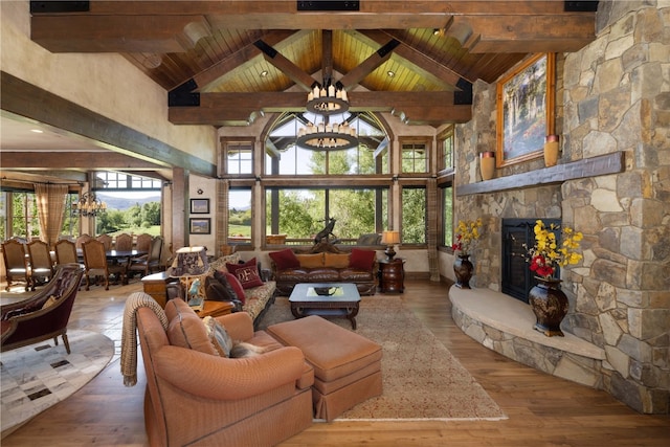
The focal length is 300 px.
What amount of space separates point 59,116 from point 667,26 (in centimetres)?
578

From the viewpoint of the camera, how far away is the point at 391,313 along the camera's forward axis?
4.95 meters

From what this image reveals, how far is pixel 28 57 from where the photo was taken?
2850 mm

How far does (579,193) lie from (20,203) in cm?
1303

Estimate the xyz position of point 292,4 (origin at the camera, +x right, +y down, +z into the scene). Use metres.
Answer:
(-0.42, -2.18, 3.00)

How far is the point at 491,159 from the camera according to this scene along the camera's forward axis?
486cm

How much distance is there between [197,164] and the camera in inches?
258

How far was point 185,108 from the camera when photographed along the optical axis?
546 cm

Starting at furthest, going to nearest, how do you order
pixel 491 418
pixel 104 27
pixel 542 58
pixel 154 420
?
pixel 542 58
pixel 104 27
pixel 491 418
pixel 154 420

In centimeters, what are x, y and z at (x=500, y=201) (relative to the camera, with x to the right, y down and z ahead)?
(274, -36, 496)

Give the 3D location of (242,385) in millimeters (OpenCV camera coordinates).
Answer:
(-581, 1017, 1887)

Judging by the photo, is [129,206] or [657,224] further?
[129,206]

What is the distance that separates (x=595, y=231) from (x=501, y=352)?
5.31 feet

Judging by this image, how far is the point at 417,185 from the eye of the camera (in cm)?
783

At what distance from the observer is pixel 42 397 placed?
2678 mm

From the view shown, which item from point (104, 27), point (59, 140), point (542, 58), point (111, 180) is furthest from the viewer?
point (111, 180)

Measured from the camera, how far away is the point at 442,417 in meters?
2.39

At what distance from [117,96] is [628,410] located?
6.51 metres

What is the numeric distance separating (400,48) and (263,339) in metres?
5.64

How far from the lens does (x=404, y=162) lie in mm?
7938

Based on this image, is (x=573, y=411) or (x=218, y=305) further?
(x=218, y=305)

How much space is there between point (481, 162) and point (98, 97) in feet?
18.0

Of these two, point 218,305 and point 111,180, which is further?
point 111,180
